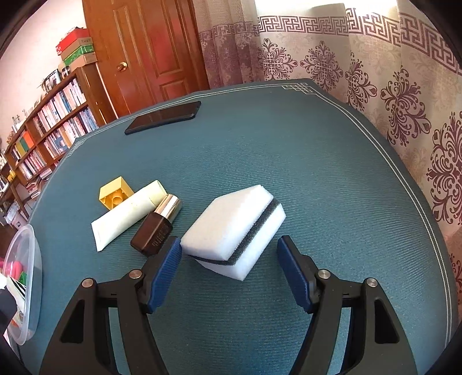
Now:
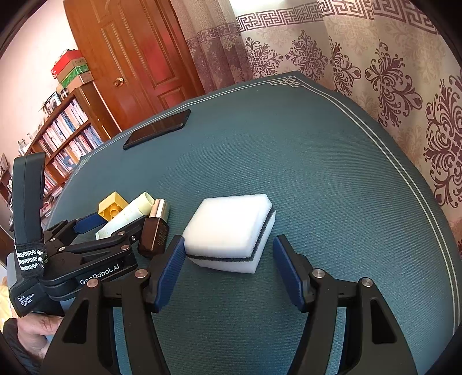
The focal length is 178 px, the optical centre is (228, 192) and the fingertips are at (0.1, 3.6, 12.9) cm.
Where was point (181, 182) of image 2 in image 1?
[197, 173]
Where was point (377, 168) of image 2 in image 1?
[384, 181]
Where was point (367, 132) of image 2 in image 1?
[376, 147]
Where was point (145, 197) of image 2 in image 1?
[158, 186]
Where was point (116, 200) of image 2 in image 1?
[122, 185]
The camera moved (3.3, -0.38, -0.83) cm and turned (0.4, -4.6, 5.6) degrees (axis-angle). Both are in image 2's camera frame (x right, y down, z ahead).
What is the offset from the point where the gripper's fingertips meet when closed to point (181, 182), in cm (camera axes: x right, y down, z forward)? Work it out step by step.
Same point in image 1: (197, 173)
Lens distortion: small
With the camera's turn undone = (197, 173) rotated by (-0.4, 4.6, -5.6) degrees = (210, 177)
Disparity in x = 210 - 181 = 29 px
Pixels from centre = 210 - 228 = -18 px
Depth = (focal length * move right - pixels from centre * move ahead) / disparity = (178 * 3.3 - (-18) * (-0.83)) / 29 = (587.4 - 14.94) / 29 = 572.46 / 29 = 19.7 cm
Right of the camera = (x - centre x) * depth / focal length = (181 - 228) * 19.7 / 178 = -5.2 cm
Down from the camera = (y - centre y) * depth / focal length = (182 - 192) * 19.7 / 178 = -1.1 cm
Offset = (right, down, depth) - fingertips = (-5.2, -1.1, 19.7) - (0.1, 3.6, 12.9) = (-5.3, -4.7, 6.8) cm
Is that point where the fingertips would close? no
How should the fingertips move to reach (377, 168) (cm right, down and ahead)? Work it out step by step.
Same point in image 1: (384, 181)
Lens distortion: too large to triangulate
Depth by eye: about 13.2 cm
Right of the camera: about 15.3 cm
Down from the camera: about -2.5 cm
Offset = (right, down, depth) - fingertips = (15.3, -2.5, 13.2) - (0.1, 3.6, 12.9) = (15.2, -6.1, 0.3) cm
Is that point where the fingertips would close? no
